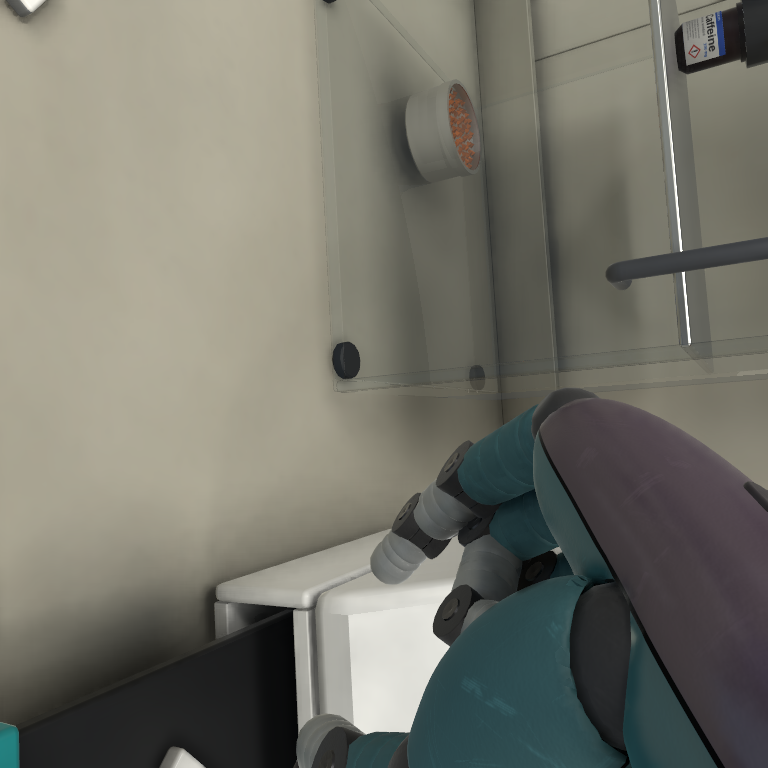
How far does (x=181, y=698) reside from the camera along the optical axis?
25.6 cm

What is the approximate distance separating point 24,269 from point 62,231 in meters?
0.024

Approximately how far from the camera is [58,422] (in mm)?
249

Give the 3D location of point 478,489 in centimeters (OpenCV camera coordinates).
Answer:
(2.4, 2.7, 16.8)

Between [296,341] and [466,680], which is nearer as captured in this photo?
[466,680]

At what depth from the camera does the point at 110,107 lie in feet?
0.927

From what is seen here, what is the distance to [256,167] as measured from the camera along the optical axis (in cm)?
36.7

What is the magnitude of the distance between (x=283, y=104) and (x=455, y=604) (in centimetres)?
33.1

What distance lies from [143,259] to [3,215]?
0.063 metres

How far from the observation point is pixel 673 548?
89 millimetres

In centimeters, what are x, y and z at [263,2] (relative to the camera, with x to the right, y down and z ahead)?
(-7.0, -22.3, 38.6)

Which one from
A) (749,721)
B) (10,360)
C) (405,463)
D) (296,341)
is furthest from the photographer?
(405,463)

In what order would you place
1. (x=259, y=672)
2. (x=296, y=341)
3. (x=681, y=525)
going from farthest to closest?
(x=296, y=341), (x=259, y=672), (x=681, y=525)

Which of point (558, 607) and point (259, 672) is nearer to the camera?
point (558, 607)

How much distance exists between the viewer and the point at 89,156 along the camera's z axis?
0.271m

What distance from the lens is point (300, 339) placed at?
0.390 meters

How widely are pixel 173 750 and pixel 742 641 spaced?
0.769 ft

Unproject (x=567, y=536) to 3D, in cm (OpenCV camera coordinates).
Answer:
(3.0, 2.5, 11.0)

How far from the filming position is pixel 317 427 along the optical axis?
398 millimetres

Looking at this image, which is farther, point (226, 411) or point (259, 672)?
point (226, 411)

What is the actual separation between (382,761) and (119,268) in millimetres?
226

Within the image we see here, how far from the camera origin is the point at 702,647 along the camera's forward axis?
7.6cm

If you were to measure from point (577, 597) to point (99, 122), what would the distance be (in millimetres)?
273
